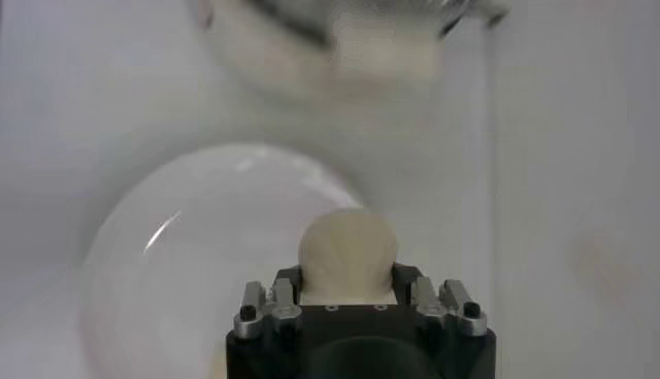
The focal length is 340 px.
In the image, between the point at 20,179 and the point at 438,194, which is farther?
the point at 438,194

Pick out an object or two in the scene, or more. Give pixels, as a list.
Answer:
- cream-white baozi (348, 252)

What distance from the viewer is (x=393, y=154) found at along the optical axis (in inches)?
17.73

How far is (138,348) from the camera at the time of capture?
1.070 feet

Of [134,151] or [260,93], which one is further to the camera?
[260,93]

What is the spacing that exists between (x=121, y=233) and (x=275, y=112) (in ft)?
0.670

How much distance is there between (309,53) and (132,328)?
11.89 inches

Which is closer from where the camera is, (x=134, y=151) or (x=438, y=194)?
(x=134, y=151)

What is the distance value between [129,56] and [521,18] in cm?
50.9

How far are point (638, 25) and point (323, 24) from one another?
347mm

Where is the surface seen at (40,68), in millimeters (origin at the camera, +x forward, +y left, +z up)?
(320, 278, 121)

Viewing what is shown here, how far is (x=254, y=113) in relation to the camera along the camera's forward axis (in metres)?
0.389

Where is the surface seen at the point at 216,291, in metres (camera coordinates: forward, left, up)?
(0.358, 0.123, -0.102)

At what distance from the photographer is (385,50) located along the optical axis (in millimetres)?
227

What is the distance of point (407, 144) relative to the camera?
18.07 inches

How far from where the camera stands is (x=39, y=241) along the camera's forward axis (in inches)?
12.21

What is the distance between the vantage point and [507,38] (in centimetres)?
49.6

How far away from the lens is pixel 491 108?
0.511 meters
